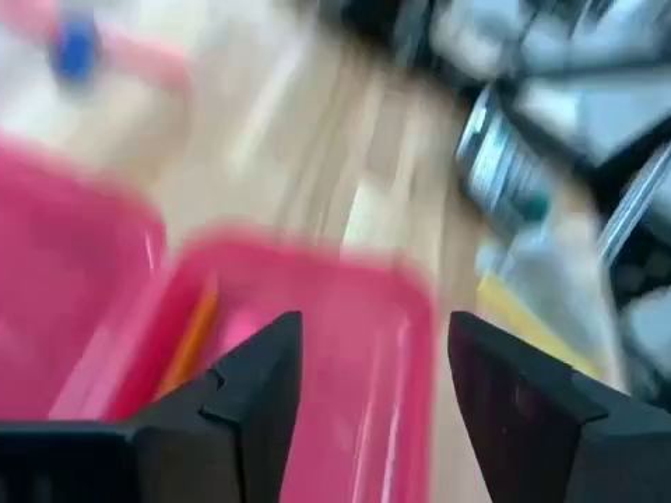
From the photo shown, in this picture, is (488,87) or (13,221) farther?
(488,87)

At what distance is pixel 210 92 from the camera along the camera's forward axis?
357mm

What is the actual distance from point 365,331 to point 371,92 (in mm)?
268

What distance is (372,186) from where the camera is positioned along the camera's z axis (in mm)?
395

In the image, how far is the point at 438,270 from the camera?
1.252 feet

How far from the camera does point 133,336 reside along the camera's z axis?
237 millimetres

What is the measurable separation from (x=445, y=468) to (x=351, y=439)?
0.074 meters

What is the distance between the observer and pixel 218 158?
1.078ft

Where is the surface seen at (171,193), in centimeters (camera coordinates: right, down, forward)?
(-10.7, -3.8, 29.6)

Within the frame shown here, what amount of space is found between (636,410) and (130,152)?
30.5 cm

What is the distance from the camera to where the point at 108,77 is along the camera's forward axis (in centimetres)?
31.7

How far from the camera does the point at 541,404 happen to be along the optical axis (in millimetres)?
66

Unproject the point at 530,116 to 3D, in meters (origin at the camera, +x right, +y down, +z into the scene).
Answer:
(0.249, -0.172, 0.571)

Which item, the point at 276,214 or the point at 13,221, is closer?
the point at 13,221

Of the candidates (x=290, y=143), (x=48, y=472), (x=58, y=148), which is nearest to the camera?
(x=48, y=472)

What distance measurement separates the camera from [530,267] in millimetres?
387
